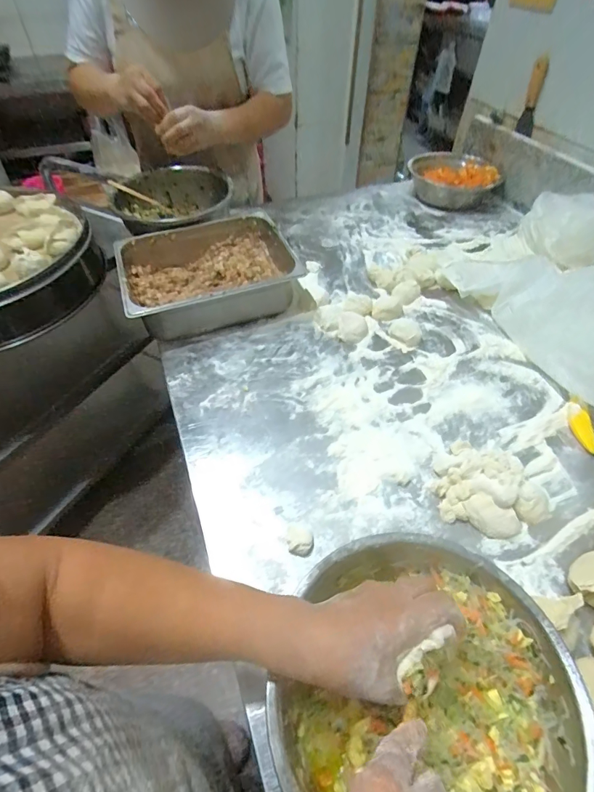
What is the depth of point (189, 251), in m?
0.754
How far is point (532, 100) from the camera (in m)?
1.008
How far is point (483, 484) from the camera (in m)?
0.527
